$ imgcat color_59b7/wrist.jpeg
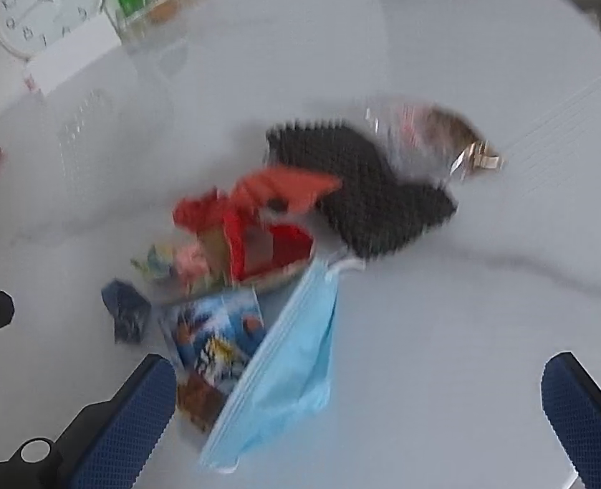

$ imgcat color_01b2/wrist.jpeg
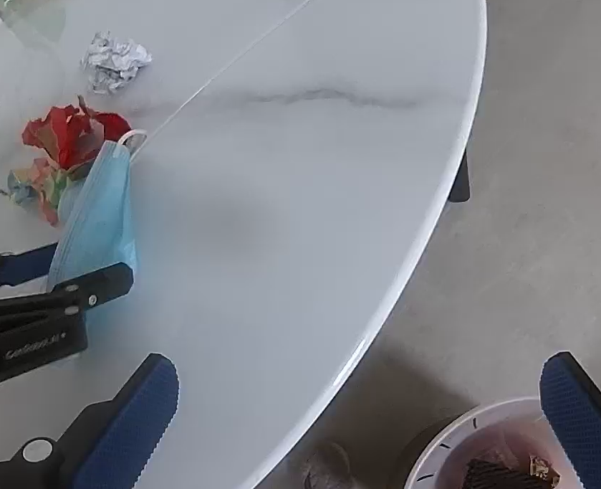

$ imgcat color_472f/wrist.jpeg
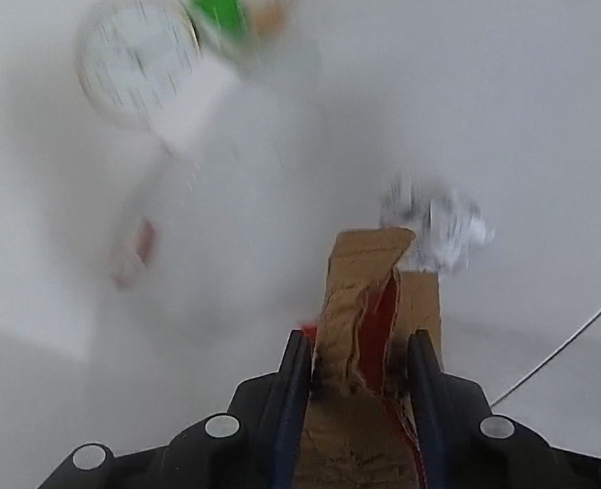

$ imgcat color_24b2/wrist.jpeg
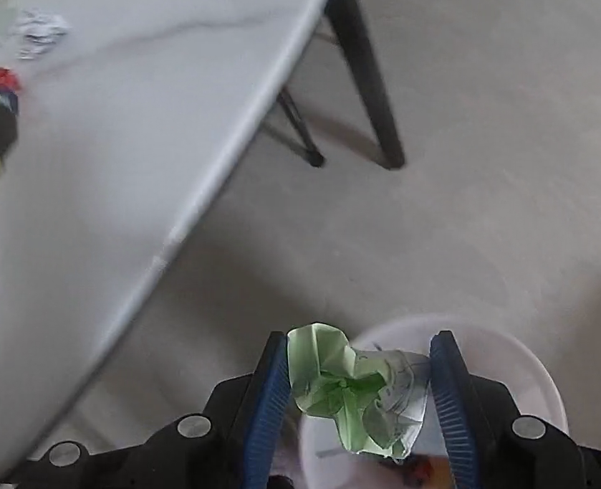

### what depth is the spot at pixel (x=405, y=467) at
53.2 centimetres

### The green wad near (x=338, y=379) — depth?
11.4 centimetres

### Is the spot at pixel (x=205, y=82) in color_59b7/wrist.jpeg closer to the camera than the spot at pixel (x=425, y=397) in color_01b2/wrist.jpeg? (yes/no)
yes

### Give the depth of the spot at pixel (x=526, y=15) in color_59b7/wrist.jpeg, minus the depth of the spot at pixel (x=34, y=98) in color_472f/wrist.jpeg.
-28.5 centimetres

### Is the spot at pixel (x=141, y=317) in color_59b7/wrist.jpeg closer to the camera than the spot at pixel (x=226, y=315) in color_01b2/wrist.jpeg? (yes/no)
no

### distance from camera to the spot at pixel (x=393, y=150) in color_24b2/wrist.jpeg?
98.7 centimetres

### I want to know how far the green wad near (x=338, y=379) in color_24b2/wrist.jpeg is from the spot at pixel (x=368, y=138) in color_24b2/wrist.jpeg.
107.2 centimetres

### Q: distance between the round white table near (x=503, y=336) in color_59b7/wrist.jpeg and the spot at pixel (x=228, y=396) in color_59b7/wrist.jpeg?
18.2 centimetres

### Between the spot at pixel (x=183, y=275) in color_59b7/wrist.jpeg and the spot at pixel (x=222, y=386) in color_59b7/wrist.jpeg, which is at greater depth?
the spot at pixel (x=183, y=275) in color_59b7/wrist.jpeg

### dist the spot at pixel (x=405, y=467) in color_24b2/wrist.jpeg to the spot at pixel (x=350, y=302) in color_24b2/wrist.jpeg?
47.9 centimetres

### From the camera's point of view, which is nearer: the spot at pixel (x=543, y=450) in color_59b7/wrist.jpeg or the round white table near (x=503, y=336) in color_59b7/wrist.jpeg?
the spot at pixel (x=543, y=450) in color_59b7/wrist.jpeg

